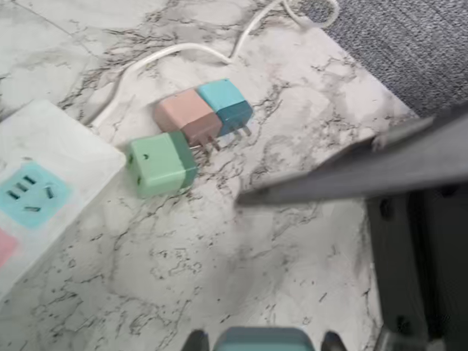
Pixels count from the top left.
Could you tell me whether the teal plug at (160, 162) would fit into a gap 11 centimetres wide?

Yep.

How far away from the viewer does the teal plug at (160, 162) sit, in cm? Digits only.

28.4

